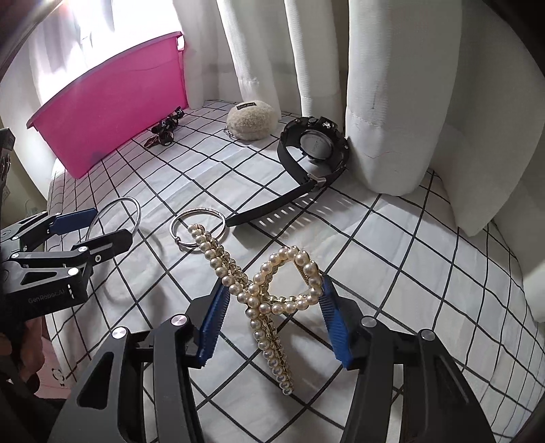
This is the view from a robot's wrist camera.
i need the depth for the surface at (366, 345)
The depth is 6.1 cm.
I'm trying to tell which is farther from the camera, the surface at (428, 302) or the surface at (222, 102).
The more distant is the surface at (222, 102).
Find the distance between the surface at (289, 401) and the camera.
Roughly 9.7 cm.
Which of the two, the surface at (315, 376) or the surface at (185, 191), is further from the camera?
That's the surface at (185, 191).
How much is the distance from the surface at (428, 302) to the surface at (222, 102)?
The distance is about 47.7 cm.
